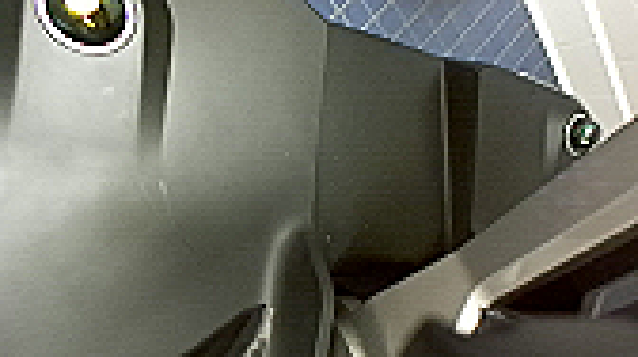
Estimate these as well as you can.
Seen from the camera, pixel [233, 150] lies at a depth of 25.3 centimeters.
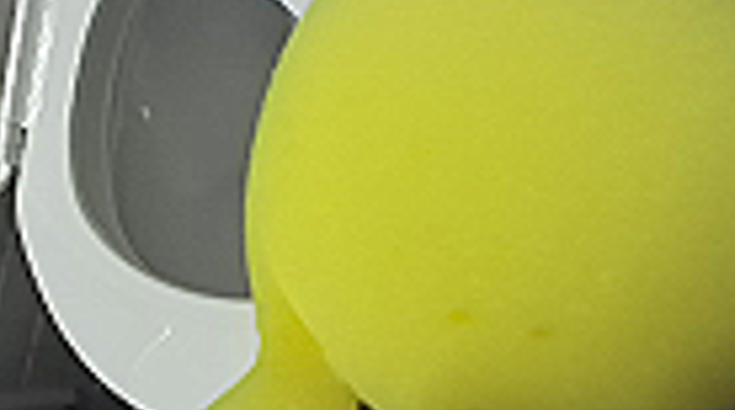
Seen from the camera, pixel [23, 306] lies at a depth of 81.8 centimeters.
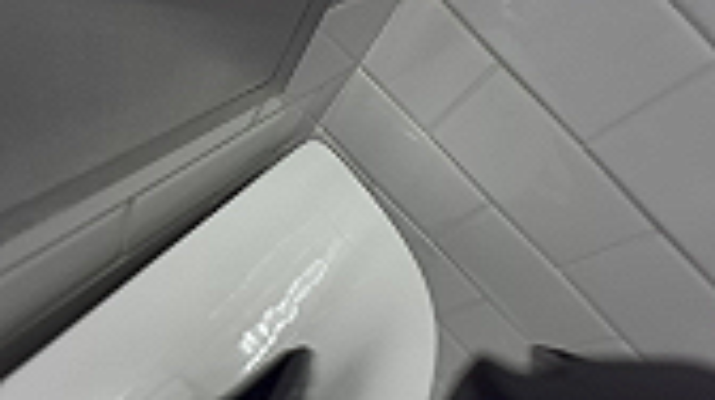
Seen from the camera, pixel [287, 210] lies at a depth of 27.7 centimeters.
